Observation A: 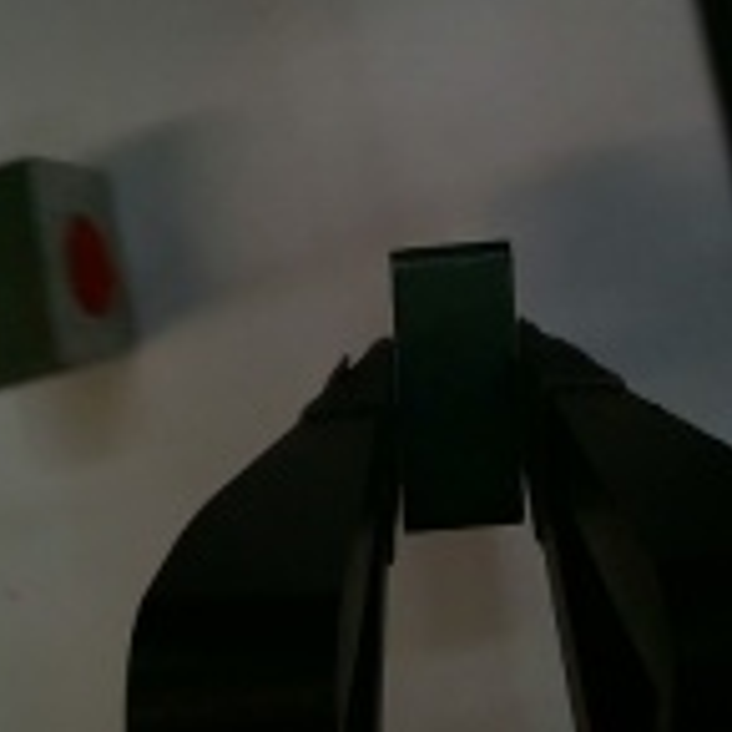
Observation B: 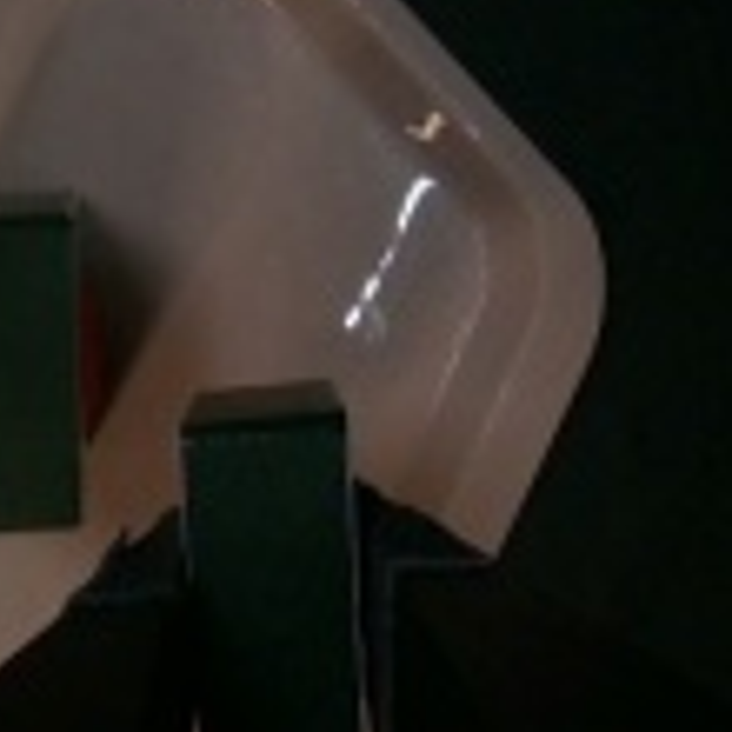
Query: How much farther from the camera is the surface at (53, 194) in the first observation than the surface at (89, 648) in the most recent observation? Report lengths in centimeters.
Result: 9
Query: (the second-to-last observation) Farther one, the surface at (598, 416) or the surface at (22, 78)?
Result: surface at (22, 78)
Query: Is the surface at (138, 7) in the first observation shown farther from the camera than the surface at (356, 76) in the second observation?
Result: Yes
